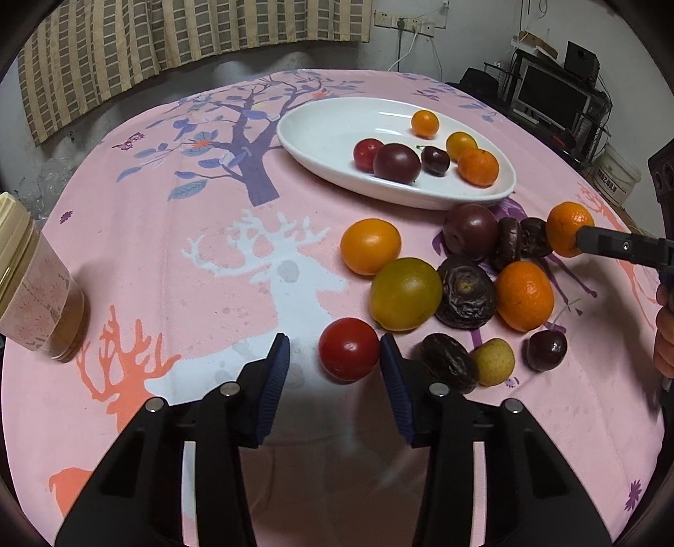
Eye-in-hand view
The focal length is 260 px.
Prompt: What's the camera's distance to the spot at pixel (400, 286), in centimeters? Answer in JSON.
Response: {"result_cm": 12.2}

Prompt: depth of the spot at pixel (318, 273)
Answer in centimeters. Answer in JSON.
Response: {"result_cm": 16.2}

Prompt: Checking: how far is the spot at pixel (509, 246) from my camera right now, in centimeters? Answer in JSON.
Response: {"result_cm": 14.4}

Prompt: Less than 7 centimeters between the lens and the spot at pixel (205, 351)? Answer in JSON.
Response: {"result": false}

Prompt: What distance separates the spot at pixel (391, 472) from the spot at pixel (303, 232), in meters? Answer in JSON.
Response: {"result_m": 0.158}

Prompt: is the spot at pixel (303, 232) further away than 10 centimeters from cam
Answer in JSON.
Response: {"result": true}

